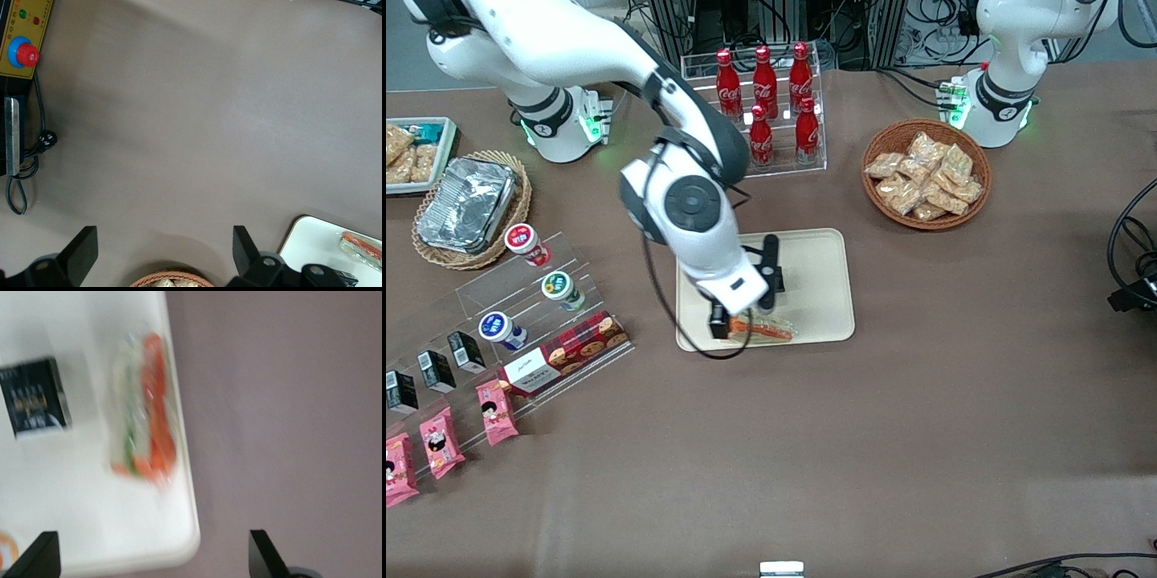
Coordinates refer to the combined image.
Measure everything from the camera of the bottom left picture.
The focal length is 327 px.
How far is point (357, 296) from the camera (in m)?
0.33
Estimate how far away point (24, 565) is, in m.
0.11
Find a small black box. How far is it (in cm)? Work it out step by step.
Location: (34, 398)
Edge pixels: (24, 362), (43, 431)
Size in pixels = √((43 − 24)² + (431 − 362)²) = 72 px
Real size ≈ 6.9 cm
Distance from the camera = focal length × real size / size in pixels = 327 × 6.9 / 72 = 31.3 cm
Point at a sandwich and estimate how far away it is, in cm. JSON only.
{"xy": [148, 409], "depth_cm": 31.1}
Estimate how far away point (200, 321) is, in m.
0.33
